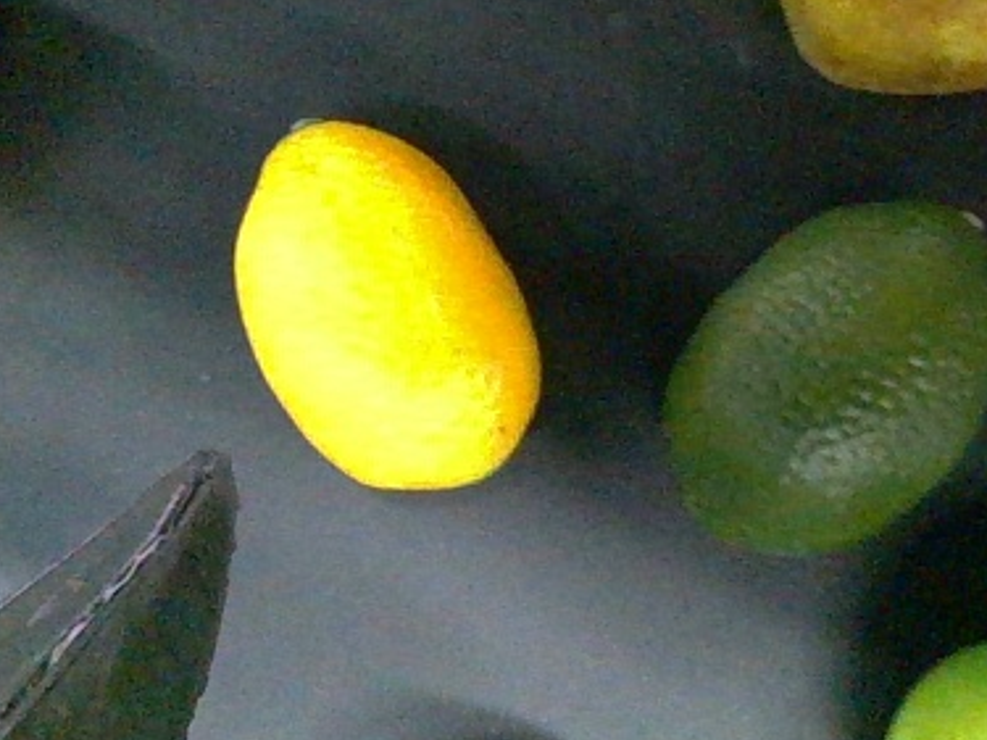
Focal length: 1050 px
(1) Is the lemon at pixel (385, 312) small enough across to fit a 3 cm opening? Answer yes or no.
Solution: no
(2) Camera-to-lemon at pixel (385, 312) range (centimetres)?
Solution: 19.2 cm
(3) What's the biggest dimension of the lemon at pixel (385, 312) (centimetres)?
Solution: 7.8 cm
